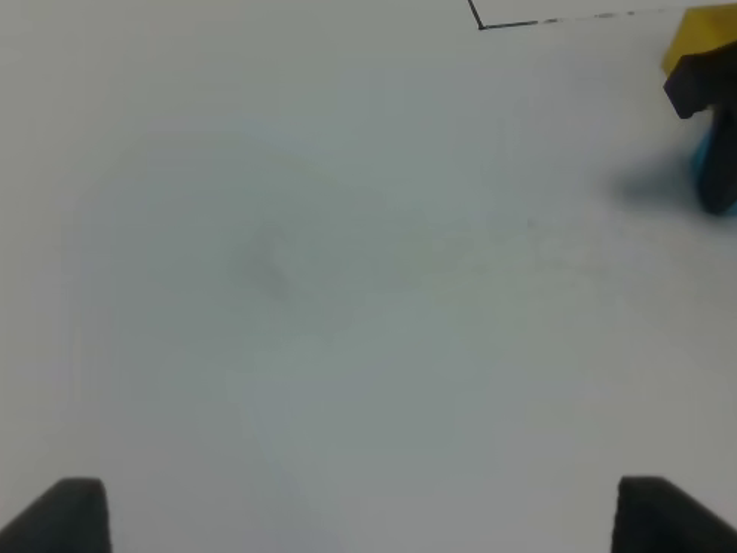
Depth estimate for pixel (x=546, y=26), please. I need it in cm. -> 51.5 cm
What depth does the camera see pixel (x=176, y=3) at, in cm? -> 51.3 cm
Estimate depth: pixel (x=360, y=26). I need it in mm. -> 509 mm
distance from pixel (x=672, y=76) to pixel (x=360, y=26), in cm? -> 17.7 cm
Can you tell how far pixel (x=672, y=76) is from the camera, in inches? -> 16.3 in
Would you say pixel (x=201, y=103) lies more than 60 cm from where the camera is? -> no
